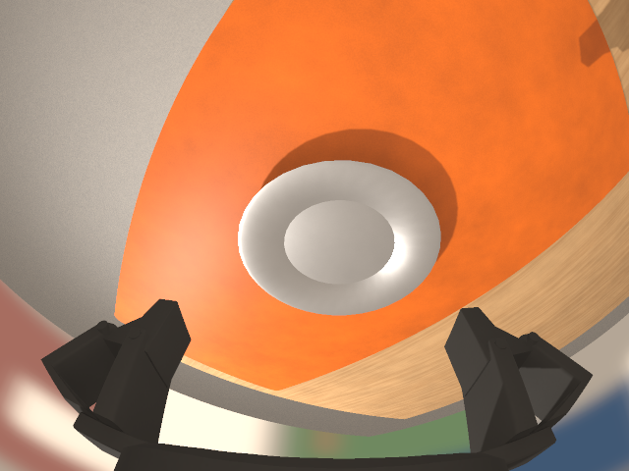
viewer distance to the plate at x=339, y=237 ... 19.7 cm
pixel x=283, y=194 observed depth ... 16.7 cm
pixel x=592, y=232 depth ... 17.9 cm
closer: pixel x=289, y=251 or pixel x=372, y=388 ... pixel x=289, y=251
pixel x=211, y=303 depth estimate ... 27.1 cm
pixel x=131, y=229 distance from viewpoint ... 21.1 cm
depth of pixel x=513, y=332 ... 29.6 cm
